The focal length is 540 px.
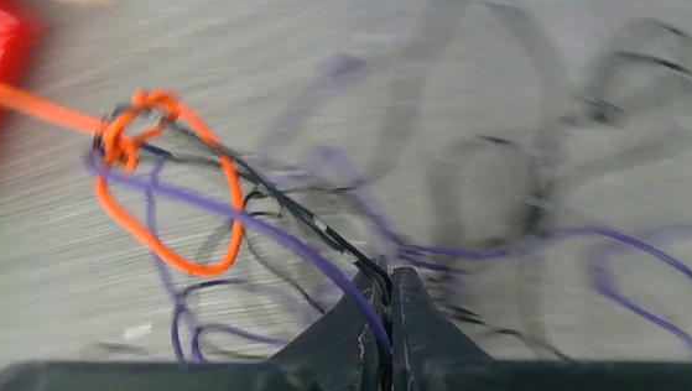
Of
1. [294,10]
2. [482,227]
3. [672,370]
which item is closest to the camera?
[672,370]

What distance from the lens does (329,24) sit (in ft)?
0.702

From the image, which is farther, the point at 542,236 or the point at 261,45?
the point at 261,45

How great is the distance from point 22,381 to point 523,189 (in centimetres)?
16.6

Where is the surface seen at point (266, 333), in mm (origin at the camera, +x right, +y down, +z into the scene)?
(-33, 59, 229)

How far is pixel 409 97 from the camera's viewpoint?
19.9cm

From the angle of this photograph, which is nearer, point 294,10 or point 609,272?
point 609,272

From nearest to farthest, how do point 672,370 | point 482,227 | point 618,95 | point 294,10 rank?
point 672,370 < point 618,95 < point 482,227 < point 294,10

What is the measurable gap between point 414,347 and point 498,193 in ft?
0.357

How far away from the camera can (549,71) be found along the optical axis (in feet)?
0.575

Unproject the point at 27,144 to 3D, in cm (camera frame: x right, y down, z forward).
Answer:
(-16.6, -2.7, 29.8)

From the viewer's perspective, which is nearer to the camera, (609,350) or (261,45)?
(609,350)

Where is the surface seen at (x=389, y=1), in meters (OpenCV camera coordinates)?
(0.017, -0.072, 0.202)

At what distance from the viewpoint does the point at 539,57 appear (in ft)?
0.581

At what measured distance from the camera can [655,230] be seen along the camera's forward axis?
160 mm

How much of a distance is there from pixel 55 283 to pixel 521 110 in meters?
0.249

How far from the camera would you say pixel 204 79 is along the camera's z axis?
0.243 m

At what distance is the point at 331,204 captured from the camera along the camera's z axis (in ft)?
0.703

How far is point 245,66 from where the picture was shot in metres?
0.233

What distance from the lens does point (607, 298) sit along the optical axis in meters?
0.167

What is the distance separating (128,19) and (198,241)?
0.364 feet

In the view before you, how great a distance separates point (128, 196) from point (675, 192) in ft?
0.763

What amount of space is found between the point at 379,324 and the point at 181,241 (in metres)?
0.171
